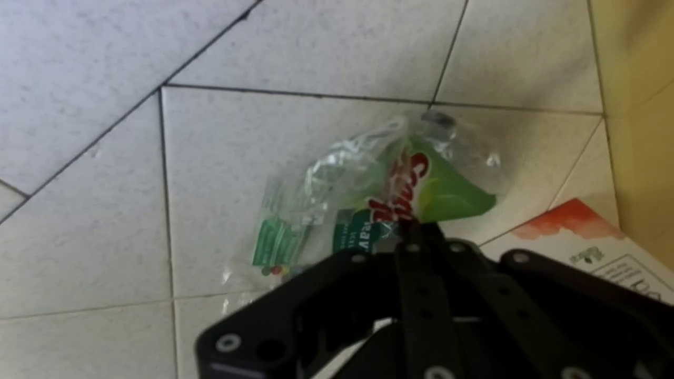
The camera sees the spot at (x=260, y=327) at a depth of 3.6 in.
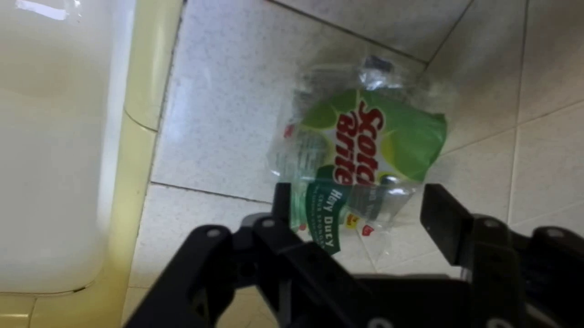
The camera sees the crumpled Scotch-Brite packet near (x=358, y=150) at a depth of 5.7 in.
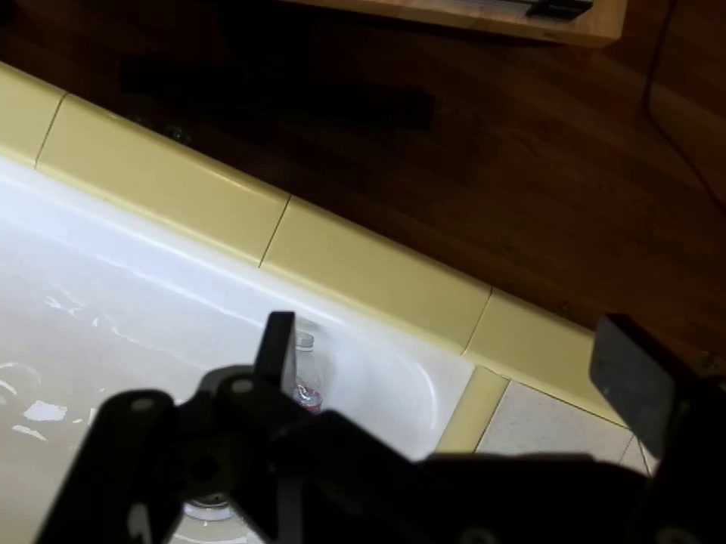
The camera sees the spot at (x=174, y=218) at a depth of 14.7 in.
